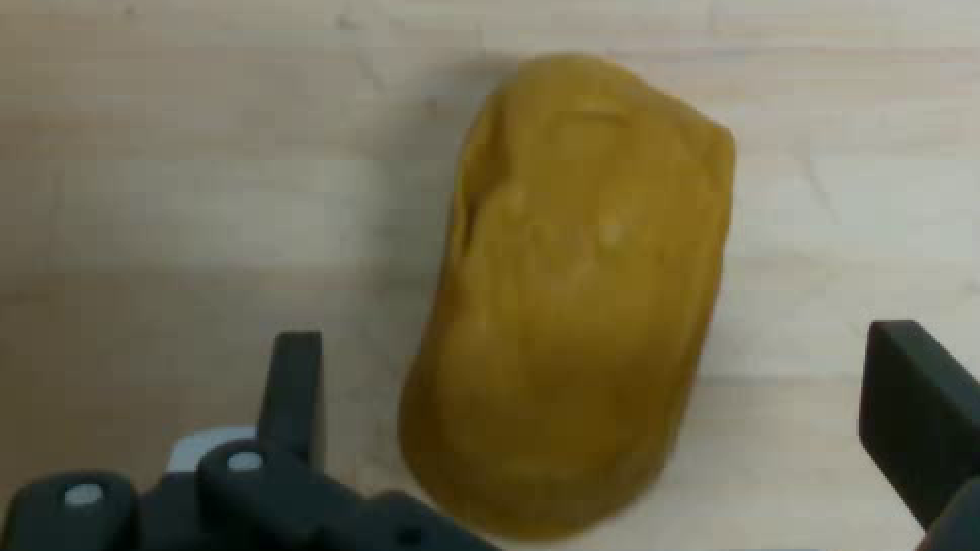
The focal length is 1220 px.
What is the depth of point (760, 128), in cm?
27.3
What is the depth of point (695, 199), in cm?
22.3
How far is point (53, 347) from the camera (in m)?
0.259
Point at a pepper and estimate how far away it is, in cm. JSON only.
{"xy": [584, 306], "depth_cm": 21.4}
